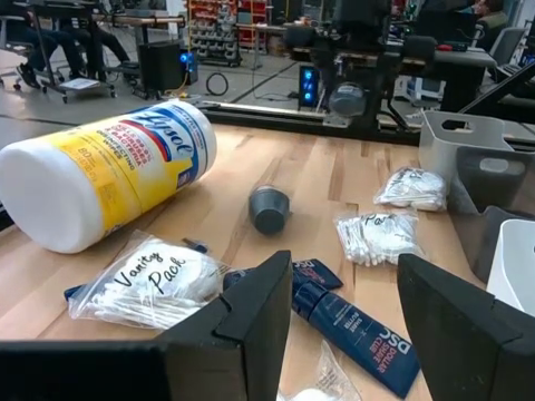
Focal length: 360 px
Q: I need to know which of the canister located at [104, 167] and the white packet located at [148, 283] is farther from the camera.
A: The canister
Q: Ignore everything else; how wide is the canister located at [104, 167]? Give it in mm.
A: Around 103 mm
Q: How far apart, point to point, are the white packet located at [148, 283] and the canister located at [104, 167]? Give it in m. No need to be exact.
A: Around 0.12 m
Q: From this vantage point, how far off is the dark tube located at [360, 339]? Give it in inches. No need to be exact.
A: Around 10 in
